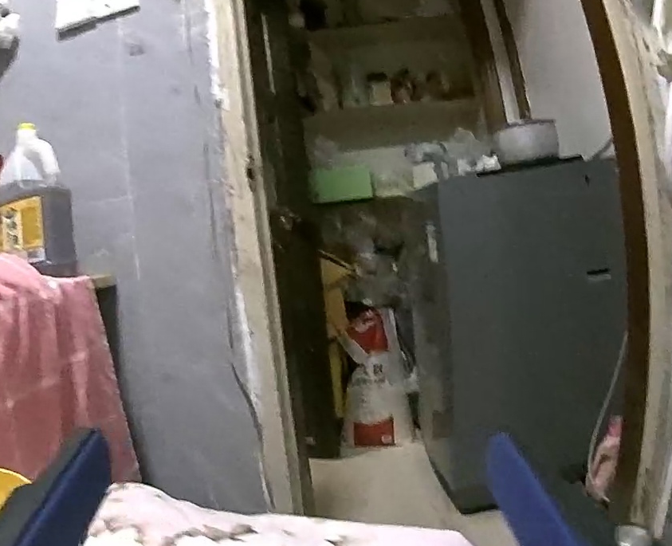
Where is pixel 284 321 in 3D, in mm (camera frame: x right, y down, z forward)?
(-86, 82, 827)

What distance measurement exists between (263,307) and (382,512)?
80.9cm

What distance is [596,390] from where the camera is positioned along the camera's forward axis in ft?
3.58

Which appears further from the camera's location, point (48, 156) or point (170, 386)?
point (170, 386)

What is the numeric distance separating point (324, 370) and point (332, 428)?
21.5 centimetres

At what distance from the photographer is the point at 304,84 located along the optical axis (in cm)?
193.8

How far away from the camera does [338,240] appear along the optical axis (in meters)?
1.88

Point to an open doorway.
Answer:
(422, 274)

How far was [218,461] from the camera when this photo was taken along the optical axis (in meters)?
0.76

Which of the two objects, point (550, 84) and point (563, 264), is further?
point (550, 84)

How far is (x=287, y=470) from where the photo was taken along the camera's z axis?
773 mm

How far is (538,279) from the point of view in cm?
108.0

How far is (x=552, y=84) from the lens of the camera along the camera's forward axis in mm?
1429

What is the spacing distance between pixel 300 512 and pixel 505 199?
0.79m

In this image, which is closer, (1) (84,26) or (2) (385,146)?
(1) (84,26)

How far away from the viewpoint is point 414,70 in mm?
1954

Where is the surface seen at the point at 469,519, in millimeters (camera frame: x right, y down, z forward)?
(363, 634, 1132)

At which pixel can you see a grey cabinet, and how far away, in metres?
[533, 322], 1.085 metres

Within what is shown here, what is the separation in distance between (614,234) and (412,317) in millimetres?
735
